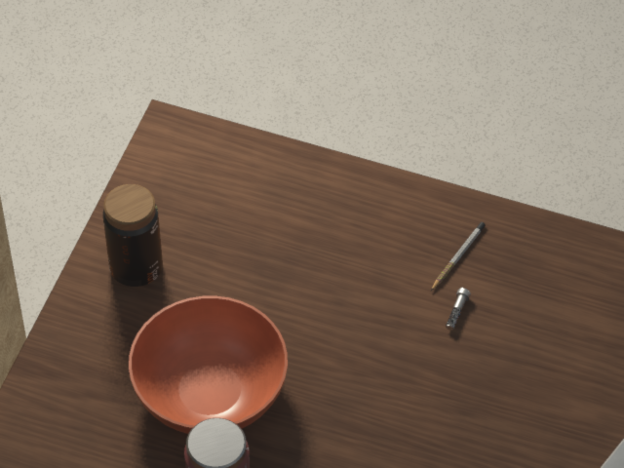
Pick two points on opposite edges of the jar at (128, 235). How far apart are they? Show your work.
Real span ~ 6.1 cm
Edge pixels: (105, 238), (159, 232)
Span in the image = sqrt((159 - 105)**2 + (238 - 232)**2) = 54 px
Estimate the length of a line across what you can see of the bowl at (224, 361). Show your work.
Real span ~ 17.2 cm
Edge pixels: (130, 370), (287, 356)
Span in the image = sqrt((287 - 130)**2 + (370 - 356)**2) = 158 px
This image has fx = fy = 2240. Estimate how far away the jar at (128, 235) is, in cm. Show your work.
Depth = focal length * real span / span in the image = 2240 * 6.1 / 54 = 253.0 cm
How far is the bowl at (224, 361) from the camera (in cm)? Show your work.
Depth = focal length * real span / span in the image = 2240 * 17.2 / 158 = 243.8 cm
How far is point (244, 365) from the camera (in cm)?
248.8
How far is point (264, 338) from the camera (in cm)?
247.6
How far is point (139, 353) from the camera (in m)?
2.455
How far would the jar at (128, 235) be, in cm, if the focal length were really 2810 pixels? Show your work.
Depth = focal length * real span / span in the image = 2810 * 6.1 / 54 = 317.4 cm
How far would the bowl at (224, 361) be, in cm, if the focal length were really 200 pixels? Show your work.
Depth = focal length * real span / span in the image = 200 * 17.2 / 158 = 21.8 cm
